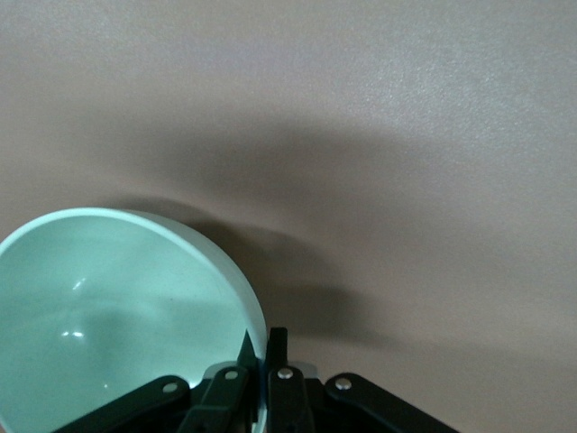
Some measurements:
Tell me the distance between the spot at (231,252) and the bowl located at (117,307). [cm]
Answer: 7.0 cm
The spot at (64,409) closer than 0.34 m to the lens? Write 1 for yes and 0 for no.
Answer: 1
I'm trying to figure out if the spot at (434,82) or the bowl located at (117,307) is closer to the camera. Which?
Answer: the spot at (434,82)
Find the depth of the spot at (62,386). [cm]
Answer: 17.0 cm
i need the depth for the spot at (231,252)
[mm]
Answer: 173 mm
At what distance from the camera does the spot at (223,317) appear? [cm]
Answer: 18.0 cm
